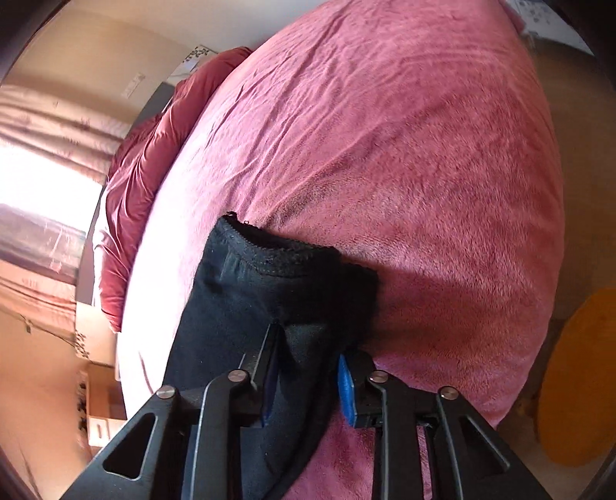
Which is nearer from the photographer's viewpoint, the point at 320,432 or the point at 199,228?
the point at 320,432

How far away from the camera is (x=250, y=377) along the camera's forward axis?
0.08m

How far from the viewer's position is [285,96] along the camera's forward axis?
0.23 metres

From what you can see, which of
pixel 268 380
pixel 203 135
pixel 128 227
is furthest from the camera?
pixel 128 227

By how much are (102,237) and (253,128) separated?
1.12 metres

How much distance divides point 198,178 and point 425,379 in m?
0.41

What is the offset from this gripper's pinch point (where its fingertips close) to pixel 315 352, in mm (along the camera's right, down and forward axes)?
(3, 1, -28)

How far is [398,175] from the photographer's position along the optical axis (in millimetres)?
114

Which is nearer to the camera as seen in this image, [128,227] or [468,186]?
[468,186]

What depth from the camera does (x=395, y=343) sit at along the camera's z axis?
9.7cm

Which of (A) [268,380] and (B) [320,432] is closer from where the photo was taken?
(A) [268,380]

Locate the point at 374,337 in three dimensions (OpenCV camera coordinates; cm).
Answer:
(3.2, 3.2, 10.4)

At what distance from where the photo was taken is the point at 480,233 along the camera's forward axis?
80 mm

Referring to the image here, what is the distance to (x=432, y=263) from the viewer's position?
93 mm

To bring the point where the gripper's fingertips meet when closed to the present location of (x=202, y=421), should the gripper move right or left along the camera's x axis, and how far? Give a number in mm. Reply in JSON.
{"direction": "left", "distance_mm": 30}

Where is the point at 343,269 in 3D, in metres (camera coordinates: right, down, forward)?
(0.018, 0.000, 0.109)

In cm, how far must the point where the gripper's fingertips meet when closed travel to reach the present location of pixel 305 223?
6.9

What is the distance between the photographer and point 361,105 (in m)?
0.14

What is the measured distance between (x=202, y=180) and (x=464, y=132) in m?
0.35

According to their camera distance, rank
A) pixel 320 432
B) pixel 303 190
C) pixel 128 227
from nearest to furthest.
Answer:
pixel 320 432
pixel 303 190
pixel 128 227

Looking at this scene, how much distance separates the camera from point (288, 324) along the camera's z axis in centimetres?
11.3

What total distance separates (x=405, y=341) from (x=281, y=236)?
0.10 meters

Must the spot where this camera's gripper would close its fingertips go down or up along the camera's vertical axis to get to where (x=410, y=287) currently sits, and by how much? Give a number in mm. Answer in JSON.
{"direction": "up", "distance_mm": 28}

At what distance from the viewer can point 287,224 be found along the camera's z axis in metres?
0.16

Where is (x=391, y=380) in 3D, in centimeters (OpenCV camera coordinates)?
(3.0, 3.9, 7.3)

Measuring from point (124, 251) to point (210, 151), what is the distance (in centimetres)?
85.0

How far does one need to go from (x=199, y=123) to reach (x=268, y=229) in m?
0.83
